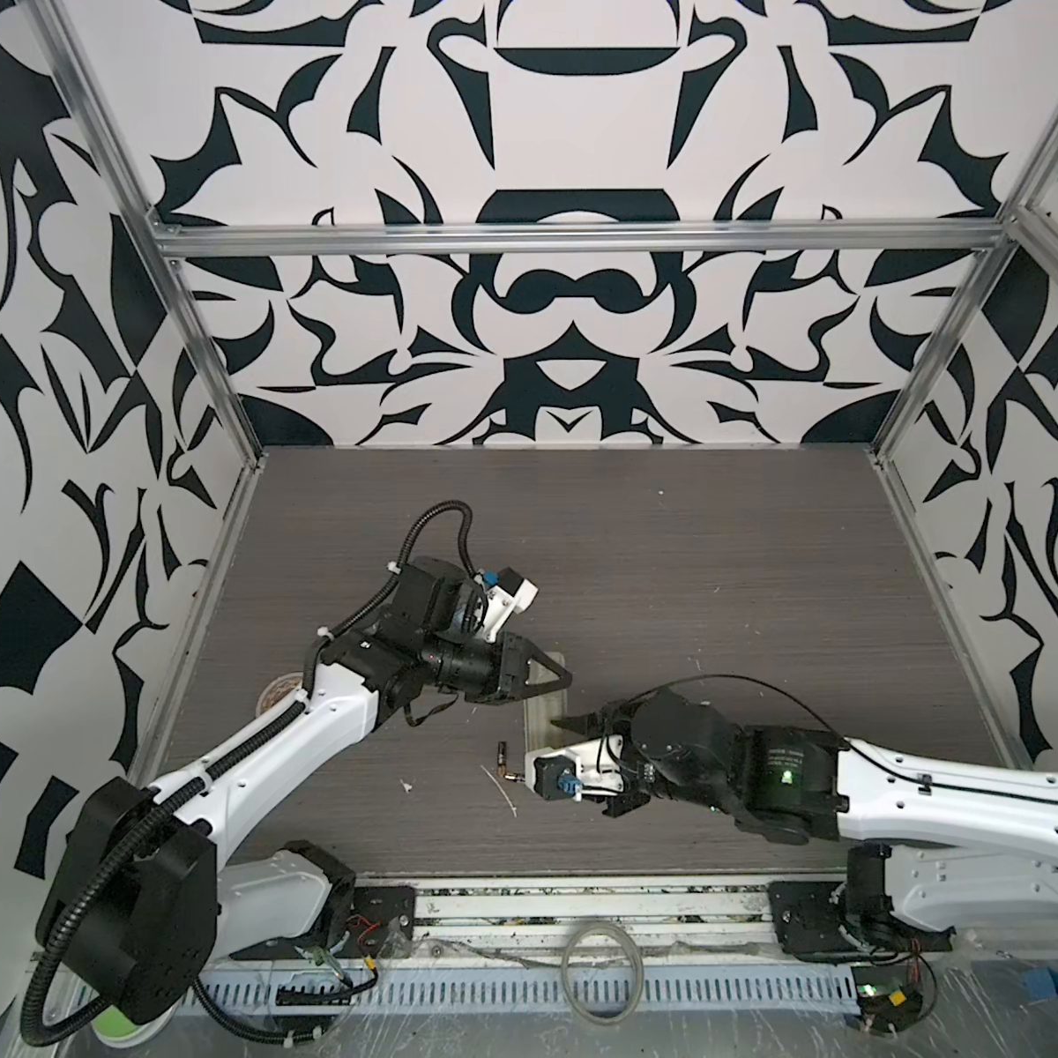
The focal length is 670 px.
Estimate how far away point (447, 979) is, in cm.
72.0
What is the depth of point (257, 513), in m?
1.191
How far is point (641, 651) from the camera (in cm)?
97.3
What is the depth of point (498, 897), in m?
0.781
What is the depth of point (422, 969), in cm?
72.5
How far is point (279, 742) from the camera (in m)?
0.497
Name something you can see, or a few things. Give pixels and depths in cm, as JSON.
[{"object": "coiled grey cable loop", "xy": [606, 927], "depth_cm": 71.0}, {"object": "white slotted cable duct", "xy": [370, 989], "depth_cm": 71.1}]
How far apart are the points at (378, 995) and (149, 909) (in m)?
0.421
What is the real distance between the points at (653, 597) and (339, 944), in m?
0.603
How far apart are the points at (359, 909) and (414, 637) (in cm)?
35.8
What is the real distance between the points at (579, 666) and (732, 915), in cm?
35.1
